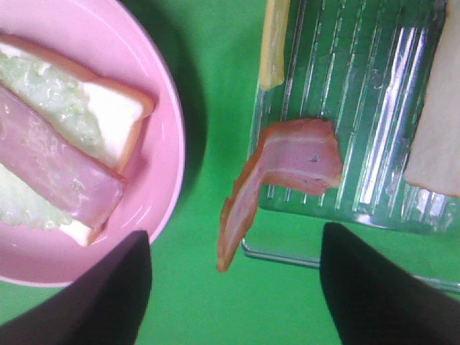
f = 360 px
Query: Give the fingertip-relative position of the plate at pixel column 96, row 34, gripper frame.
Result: Left: 7.8 centimeters, up: 6.5 centimeters, forward: 13.3 centimeters.
